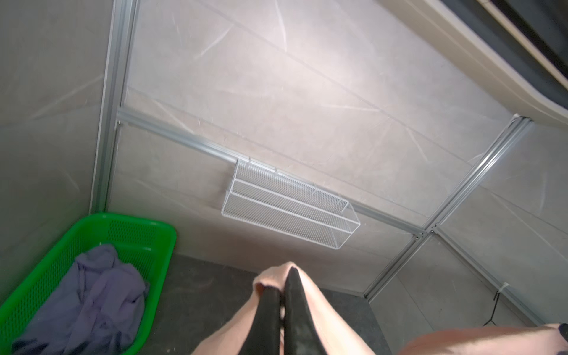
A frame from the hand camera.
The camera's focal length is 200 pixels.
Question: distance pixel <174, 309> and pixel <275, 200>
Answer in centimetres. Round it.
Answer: 42 cm

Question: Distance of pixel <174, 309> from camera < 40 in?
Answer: Yes

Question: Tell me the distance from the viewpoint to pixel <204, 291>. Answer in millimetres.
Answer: 664 mm

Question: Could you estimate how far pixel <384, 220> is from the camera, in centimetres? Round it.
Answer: 82 cm

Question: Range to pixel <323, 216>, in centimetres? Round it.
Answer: 65 cm

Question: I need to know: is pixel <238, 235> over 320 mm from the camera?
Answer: Yes

